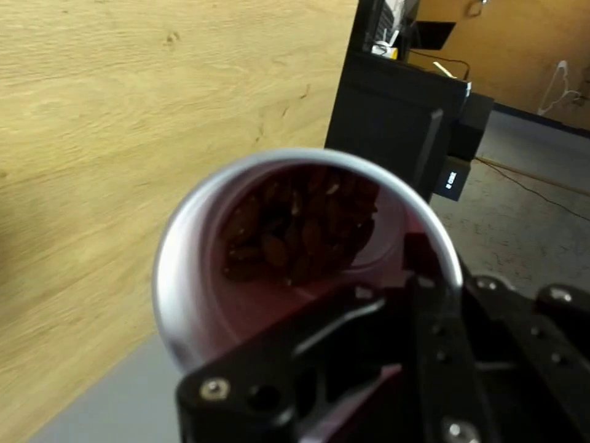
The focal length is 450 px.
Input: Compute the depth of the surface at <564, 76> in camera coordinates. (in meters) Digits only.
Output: 3.347
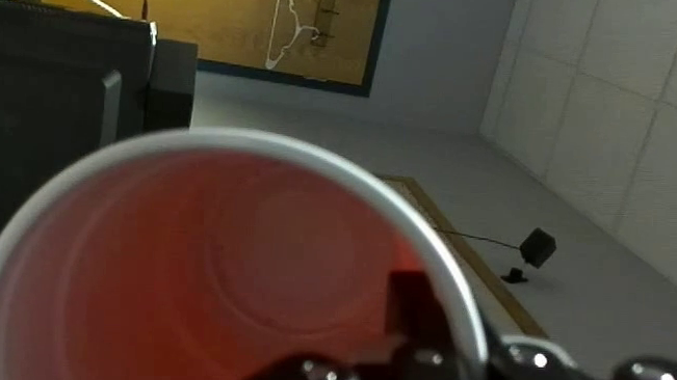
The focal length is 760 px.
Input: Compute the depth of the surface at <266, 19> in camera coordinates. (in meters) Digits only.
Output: 3.544
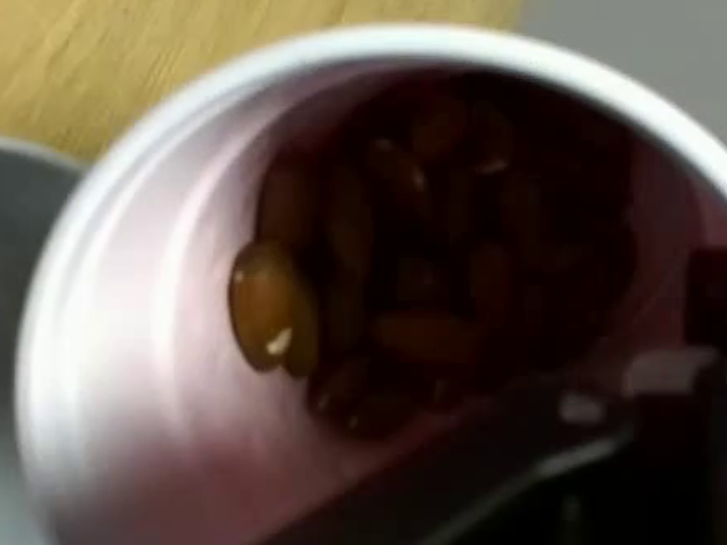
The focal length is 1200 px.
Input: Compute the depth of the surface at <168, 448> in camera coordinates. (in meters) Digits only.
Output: 0.171
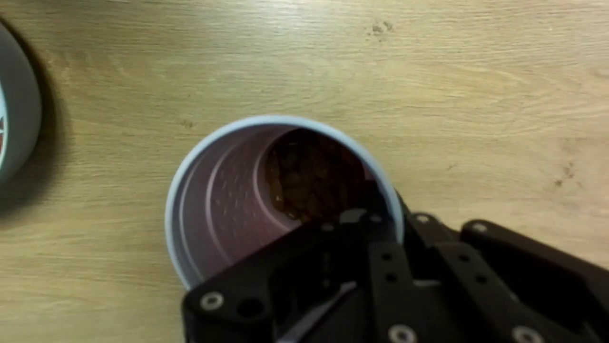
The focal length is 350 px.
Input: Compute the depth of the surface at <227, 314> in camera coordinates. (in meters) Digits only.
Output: 0.083
